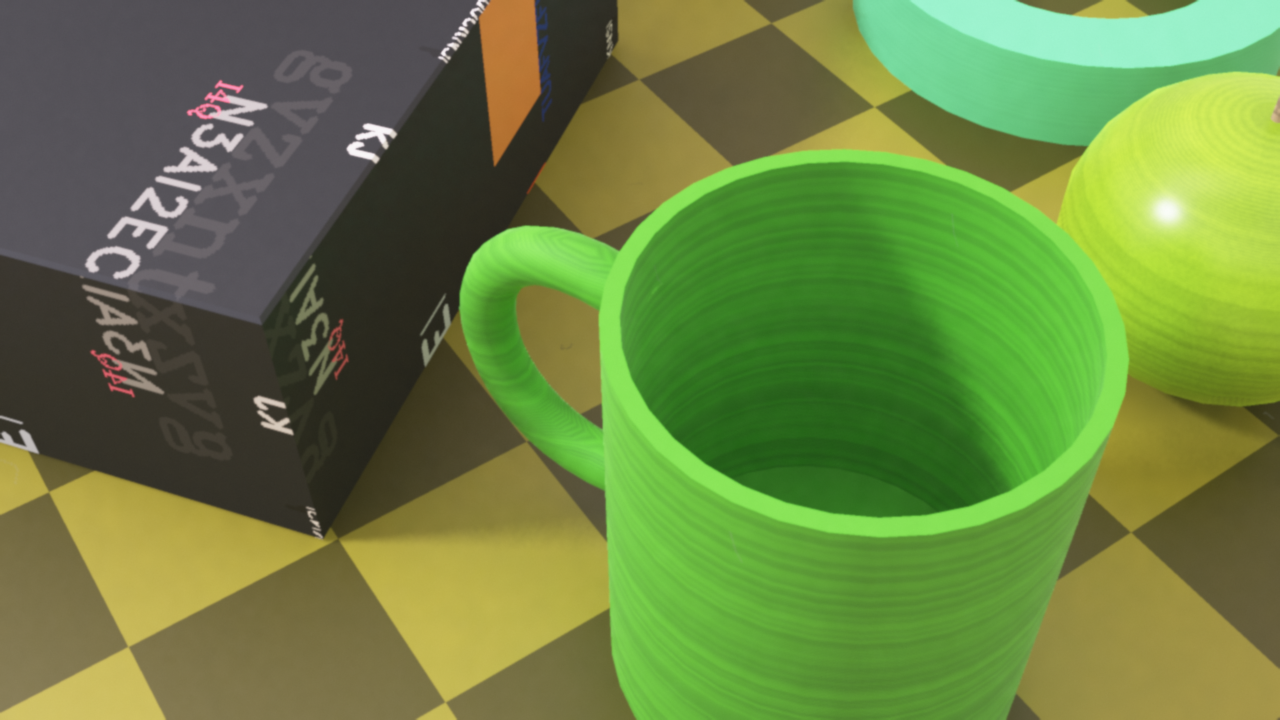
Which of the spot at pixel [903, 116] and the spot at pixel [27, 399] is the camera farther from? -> spot at pixel [903, 116]
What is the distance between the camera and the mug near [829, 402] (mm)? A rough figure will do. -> 284
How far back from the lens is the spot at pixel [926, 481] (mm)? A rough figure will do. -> 289
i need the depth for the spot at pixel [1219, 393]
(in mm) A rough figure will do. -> 291
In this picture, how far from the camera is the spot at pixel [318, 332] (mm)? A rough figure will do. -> 268
